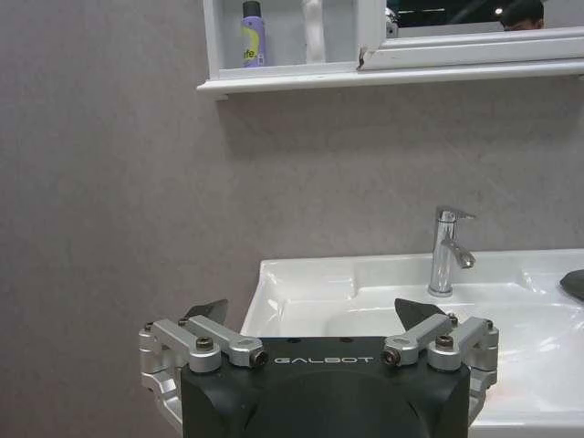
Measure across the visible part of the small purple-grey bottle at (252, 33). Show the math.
Actual size ≈ 4.1 cm
Edge pixels: (243, 34), (265, 33)
Size in the image = √((265 - 243)² + (34 - 33)²) = 22 px
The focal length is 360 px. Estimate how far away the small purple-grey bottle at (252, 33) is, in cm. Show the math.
Depth = focal length × actual size / size in the image = 360 × 4.1 / 22 = 67.1 cm
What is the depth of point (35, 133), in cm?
78.9
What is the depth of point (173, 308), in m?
0.873
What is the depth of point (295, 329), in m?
0.658
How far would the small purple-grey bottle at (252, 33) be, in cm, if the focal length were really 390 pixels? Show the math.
Depth = focal length × actual size / size in the image = 390 × 4.1 / 22 = 72.7 cm
